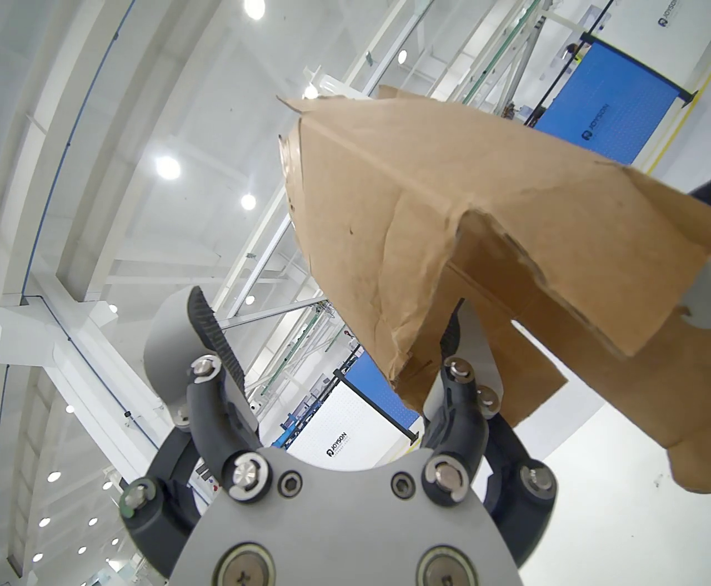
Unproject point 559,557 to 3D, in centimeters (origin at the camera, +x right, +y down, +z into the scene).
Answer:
(22.2, 26.8, 24.3)

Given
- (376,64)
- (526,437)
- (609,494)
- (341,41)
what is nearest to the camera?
(609,494)

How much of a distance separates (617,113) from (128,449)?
20.109 ft

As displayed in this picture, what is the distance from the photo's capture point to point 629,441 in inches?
10.54

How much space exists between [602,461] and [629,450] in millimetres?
33

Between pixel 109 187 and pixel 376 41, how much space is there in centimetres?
423.8

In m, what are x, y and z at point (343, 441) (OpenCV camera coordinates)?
(-0.028, 1.564, 2.910)

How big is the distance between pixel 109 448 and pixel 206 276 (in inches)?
129.73

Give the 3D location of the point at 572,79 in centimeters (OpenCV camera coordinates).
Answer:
(212.3, -207.6, 225.3)

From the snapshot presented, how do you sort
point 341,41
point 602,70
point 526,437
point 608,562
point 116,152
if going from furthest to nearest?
point 341,41, point 116,152, point 602,70, point 526,437, point 608,562

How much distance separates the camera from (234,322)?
14.353 feet

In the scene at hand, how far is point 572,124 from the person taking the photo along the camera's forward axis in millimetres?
2269

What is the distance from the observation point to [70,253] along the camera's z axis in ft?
11.564

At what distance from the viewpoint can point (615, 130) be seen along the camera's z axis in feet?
7.089

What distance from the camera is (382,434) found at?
281.8 cm

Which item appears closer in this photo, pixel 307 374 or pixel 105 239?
pixel 105 239

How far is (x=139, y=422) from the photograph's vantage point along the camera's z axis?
309.9 centimetres

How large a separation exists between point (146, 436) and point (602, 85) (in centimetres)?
608.9

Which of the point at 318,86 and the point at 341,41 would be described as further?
the point at 341,41

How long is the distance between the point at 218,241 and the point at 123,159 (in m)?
1.968

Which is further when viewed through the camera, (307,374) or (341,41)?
(307,374)

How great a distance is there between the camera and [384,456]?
2.795 m

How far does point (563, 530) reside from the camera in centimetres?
26.3
